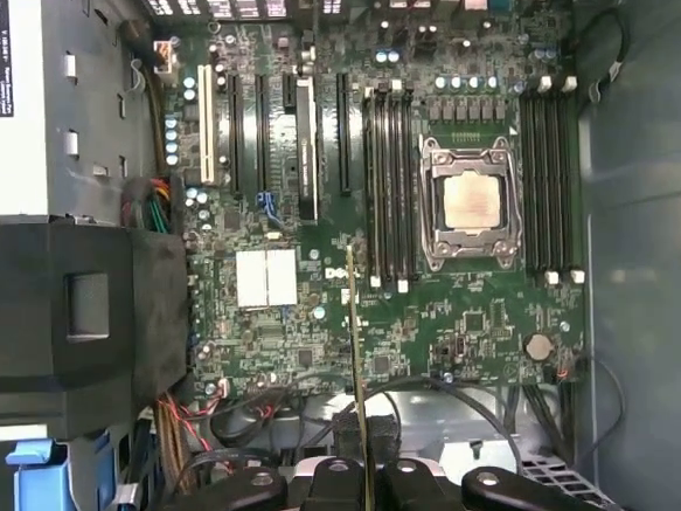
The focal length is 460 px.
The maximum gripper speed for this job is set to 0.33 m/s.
how far away is the CPU socket at pixel (470, 201) from point (60, 153)
=> roughly 0.270 m
What distance separates point (60, 153) from the camera?
=> roughly 0.215 m
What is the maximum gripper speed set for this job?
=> The maximum gripper speed is set to 0.33 m/s.
How far is the CPU socket at pixel (470, 201) from me, looking through this camera?
=> roughly 0.354 m
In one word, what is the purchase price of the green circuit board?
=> Unknown
Is the distance from the camera to point (96, 495) smaller than the distance from the camera to point (444, 77)? (yes/no)
=> yes
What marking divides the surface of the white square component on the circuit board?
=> A thin line down the middle
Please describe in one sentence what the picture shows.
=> The picture shows the inside of an open computer case from above, with a green motherboard, memory slots, a processor, cables and part of a gripper at the bottom edge.
